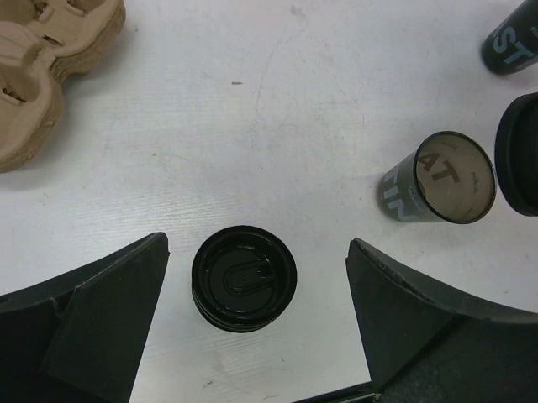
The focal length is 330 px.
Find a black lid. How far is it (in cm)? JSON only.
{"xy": [244, 266], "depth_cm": 29.8}
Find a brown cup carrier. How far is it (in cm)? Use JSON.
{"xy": [32, 67], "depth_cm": 27.4}
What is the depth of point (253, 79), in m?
0.381
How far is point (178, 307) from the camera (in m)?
0.321
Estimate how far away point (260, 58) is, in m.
0.387
